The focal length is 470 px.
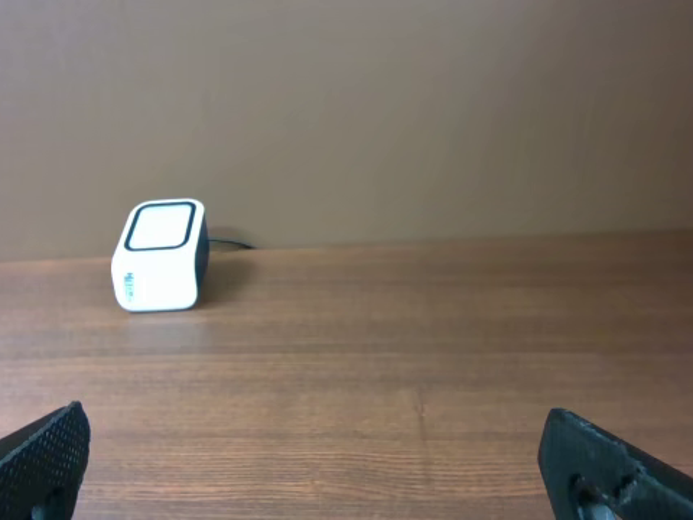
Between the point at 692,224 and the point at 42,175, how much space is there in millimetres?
873

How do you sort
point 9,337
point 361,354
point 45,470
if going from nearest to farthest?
point 45,470
point 361,354
point 9,337

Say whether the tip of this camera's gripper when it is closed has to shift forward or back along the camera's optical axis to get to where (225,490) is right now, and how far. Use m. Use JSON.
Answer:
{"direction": "forward", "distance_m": 0.201}

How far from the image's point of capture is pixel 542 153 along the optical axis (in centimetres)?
60.9

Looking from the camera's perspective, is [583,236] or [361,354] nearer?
[361,354]

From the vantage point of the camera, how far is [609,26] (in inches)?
21.58

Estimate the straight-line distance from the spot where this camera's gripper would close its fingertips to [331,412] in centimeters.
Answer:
27.8

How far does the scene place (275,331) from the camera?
460 mm

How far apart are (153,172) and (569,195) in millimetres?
546

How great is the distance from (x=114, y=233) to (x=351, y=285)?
34.3 cm

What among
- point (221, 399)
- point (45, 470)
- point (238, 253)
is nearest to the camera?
point (45, 470)

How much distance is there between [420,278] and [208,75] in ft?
1.136

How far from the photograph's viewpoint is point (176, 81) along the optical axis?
21.47 inches

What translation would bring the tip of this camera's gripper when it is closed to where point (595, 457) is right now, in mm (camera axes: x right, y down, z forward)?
(48, -2, -15)

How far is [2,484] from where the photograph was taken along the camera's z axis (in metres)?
0.066

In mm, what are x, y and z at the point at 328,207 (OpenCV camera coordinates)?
(-25, -70, 625)

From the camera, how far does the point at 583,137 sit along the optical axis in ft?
1.978

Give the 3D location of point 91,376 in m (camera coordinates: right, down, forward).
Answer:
(-0.228, 0.104, 0.402)

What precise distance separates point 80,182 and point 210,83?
0.222 metres

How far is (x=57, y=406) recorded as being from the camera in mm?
366

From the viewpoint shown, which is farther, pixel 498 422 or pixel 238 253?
pixel 238 253

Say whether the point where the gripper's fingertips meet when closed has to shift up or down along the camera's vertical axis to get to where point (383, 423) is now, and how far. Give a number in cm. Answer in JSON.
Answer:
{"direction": "down", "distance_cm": 8.7}

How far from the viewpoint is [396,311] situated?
489mm

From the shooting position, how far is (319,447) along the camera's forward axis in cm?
32.9

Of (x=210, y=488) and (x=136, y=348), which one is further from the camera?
(x=136, y=348)

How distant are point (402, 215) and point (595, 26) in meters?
0.306

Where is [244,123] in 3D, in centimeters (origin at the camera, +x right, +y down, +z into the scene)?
(-12.6, -16.9, 57.1)
